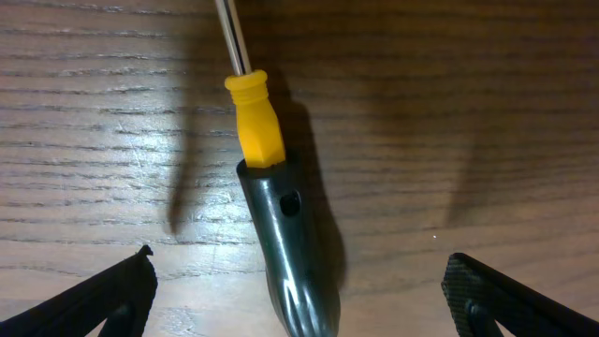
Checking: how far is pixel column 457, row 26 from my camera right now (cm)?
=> 7.9 centimeters.
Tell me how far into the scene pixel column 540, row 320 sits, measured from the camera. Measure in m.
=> 0.060 meters.
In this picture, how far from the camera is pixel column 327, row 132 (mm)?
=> 91 millimeters.
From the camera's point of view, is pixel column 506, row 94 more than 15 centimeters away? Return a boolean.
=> False
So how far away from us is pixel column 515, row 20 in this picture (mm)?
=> 79 millimeters.
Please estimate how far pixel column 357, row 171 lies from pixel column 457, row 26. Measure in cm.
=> 4.8 centimeters.
